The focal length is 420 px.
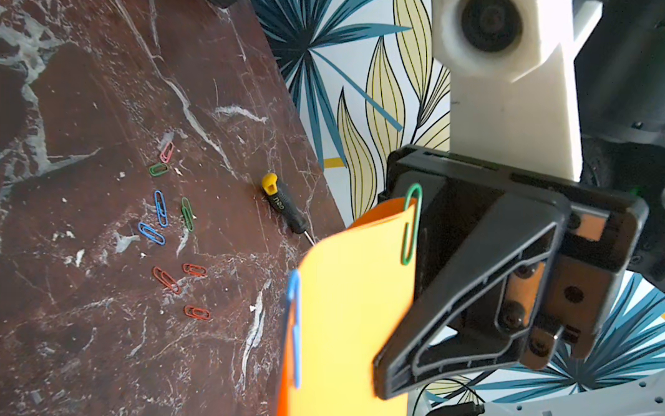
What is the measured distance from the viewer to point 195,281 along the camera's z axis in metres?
0.341

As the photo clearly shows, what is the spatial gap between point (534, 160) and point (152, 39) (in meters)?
0.370

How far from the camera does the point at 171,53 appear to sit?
431mm

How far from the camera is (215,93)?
0.482m

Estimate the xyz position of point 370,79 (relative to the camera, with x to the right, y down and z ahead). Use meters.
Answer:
(0.057, -0.189, 0.710)

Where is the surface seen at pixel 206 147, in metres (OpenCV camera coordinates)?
(-0.131, -0.056, 0.430)

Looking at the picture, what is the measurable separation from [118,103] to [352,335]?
309 mm

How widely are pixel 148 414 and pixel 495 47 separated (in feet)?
0.881

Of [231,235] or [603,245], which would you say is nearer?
[603,245]

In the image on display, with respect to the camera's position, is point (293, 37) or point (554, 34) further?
point (293, 37)

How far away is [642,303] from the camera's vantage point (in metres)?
0.689

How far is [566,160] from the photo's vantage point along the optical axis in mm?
168

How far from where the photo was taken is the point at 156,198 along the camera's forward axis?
0.336 metres

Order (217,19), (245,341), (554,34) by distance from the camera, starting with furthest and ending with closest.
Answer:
1. (217,19)
2. (245,341)
3. (554,34)

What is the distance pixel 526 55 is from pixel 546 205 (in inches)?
1.86

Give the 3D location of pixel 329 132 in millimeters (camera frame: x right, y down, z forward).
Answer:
(-10, -118, 745)

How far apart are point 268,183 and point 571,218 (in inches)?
14.52

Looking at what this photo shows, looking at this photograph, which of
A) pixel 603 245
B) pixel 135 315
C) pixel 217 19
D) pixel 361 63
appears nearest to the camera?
pixel 603 245

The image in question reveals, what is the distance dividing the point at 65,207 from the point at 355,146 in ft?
1.751

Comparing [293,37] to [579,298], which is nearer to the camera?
[579,298]

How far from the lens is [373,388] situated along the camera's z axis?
123 millimetres

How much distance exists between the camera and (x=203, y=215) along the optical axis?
0.384 m

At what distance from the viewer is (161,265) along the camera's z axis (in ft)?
1.026
